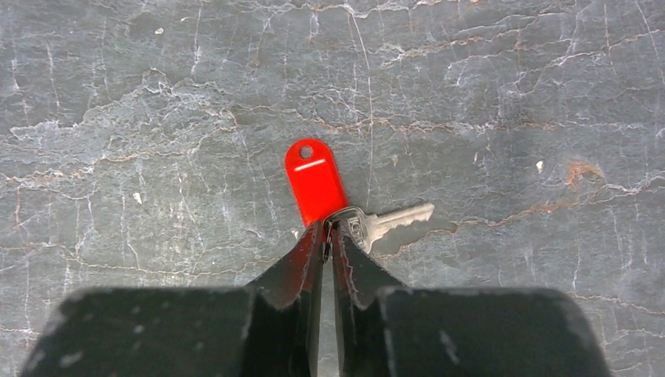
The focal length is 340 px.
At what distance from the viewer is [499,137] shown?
162 millimetres

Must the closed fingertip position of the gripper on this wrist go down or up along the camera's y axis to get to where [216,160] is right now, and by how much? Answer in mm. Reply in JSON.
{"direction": "up", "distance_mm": 30}

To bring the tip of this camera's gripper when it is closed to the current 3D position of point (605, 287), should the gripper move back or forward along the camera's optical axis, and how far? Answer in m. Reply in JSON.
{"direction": "forward", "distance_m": 0.020}

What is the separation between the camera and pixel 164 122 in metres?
0.151

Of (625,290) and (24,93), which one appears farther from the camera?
(625,290)

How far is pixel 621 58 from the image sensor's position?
0.543 feet

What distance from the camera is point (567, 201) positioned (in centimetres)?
16.6

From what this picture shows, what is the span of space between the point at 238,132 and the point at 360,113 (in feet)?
0.186

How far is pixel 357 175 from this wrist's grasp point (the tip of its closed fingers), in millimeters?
29

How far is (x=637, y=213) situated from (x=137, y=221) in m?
0.242

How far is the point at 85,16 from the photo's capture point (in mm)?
147

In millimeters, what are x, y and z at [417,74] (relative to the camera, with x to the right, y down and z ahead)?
(41, -54, 159)

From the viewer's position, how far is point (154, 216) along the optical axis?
0.152 metres

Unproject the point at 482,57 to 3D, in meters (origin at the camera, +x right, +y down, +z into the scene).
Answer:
(0.072, -0.063, 0.160)

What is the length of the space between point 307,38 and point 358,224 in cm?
8.8

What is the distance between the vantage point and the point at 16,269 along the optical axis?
0.149 m

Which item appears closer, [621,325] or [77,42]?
[77,42]

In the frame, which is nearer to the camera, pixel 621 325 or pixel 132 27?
pixel 132 27

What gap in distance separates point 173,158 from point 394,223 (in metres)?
0.105

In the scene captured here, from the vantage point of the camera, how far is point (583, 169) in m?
0.166

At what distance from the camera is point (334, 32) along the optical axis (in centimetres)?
15.5

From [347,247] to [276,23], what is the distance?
0.108 metres

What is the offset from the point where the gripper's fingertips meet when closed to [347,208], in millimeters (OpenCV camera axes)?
(9, -8, 6)

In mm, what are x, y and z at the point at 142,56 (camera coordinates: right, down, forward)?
(-84, -59, 150)

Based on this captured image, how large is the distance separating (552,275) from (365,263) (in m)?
0.126
